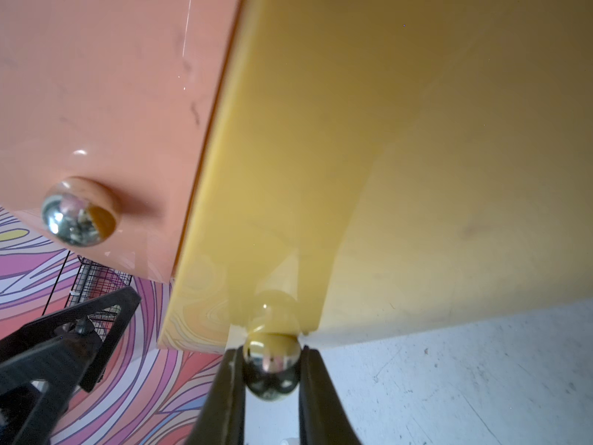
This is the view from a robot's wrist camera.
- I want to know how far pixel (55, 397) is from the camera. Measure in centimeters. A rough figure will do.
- 11cm
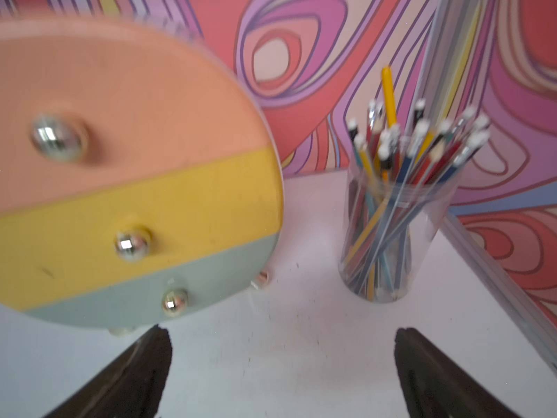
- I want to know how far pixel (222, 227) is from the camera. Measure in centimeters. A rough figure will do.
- 19cm
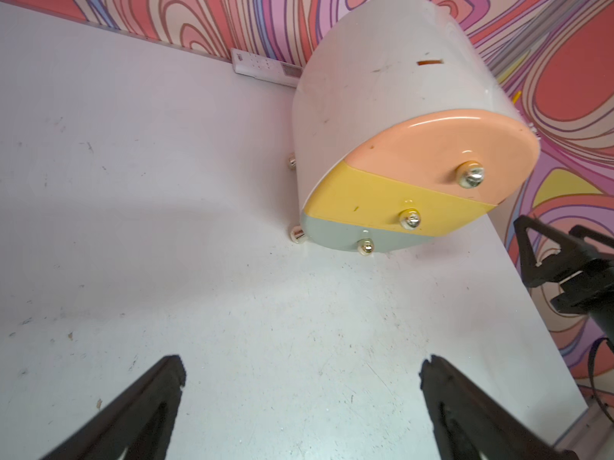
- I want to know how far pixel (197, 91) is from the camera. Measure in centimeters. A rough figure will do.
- 41cm
